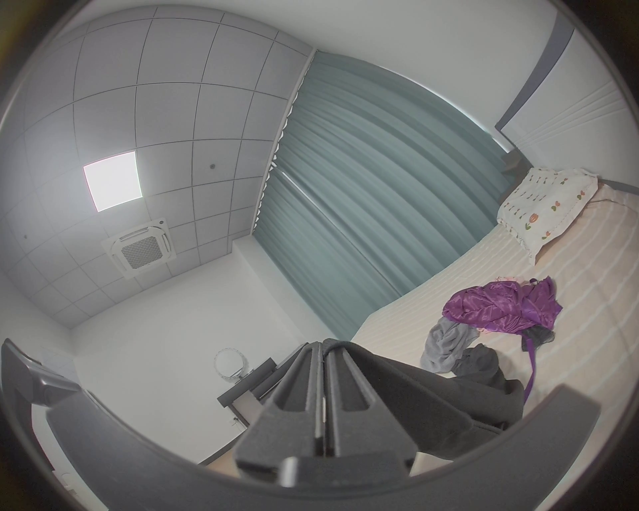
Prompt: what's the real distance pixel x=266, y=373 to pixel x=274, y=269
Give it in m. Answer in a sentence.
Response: Taking depth into account, pixel x=266, y=373 and pixel x=274, y=269 are 1.81 m apart.

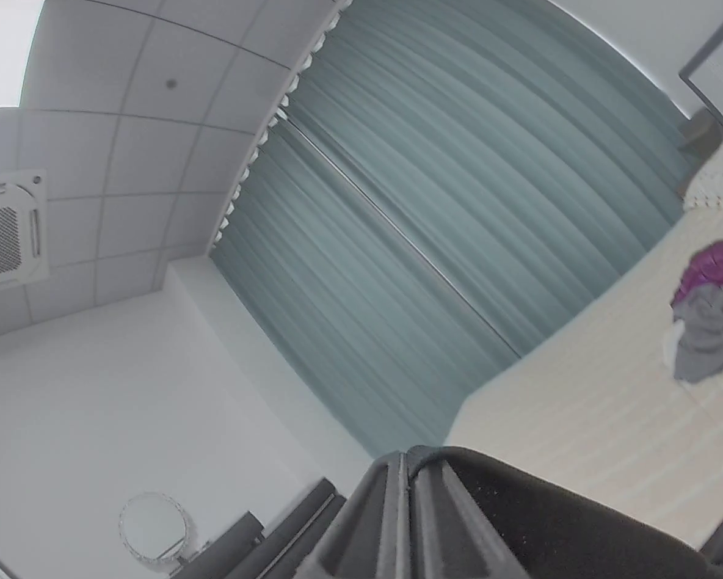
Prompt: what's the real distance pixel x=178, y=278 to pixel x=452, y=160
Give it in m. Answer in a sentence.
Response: Taking depth into account, pixel x=178, y=278 and pixel x=452, y=160 are 2.58 m apart.

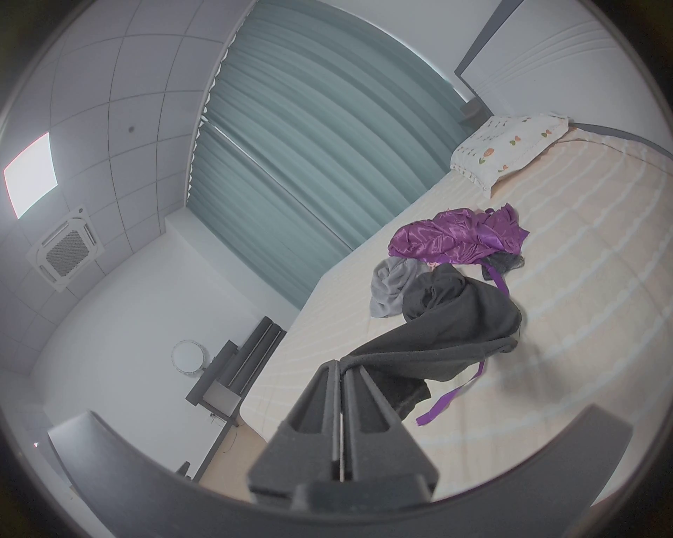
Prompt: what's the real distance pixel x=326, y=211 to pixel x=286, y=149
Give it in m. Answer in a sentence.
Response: Taking depth into account, pixel x=326, y=211 and pixel x=286, y=149 are 0.74 m apart.

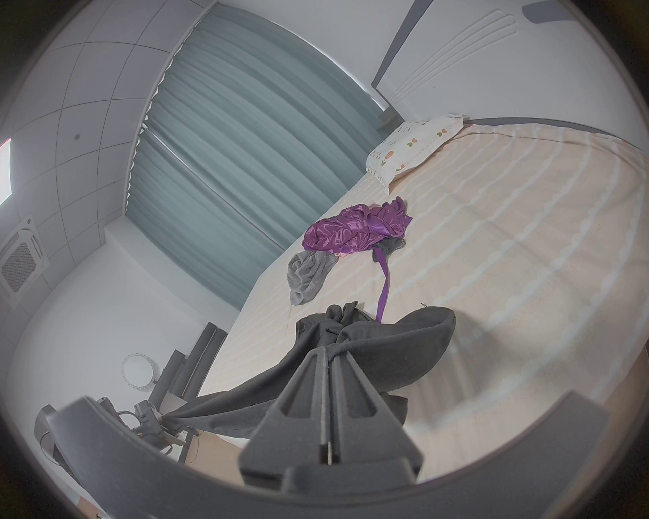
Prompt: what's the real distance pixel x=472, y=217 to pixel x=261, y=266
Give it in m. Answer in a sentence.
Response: Taking depth into account, pixel x=472, y=217 and pixel x=261, y=266 are 2.23 m apart.

